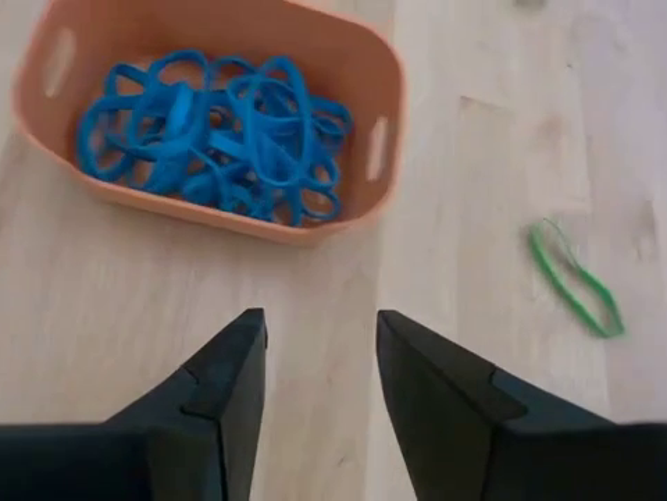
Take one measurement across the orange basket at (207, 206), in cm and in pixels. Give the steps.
Real span: about 15.7 cm
Edge pixels: (24, 61), (398, 148)
Span in pixels = sqrt((398 - 24)^2 + (148 - 61)^2) = 384 px
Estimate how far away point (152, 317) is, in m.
0.210
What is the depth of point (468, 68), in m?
0.298
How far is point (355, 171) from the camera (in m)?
0.240
